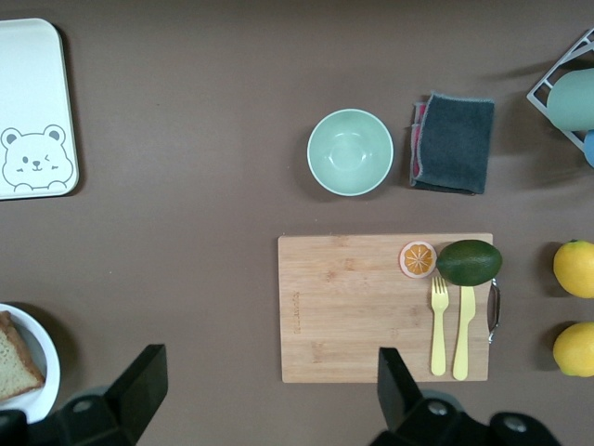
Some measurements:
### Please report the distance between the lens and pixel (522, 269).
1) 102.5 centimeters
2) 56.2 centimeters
2) 56.2 centimeters

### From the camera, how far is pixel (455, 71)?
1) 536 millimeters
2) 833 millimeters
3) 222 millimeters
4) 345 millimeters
1) 536 millimeters

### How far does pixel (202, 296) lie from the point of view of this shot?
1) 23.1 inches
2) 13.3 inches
1) 23.1 inches

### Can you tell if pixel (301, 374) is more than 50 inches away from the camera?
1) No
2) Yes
1) No

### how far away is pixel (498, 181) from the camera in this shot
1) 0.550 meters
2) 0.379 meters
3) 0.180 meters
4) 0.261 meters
1) 0.550 meters

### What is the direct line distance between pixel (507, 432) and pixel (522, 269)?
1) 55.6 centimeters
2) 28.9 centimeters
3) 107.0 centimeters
1) 55.6 centimeters

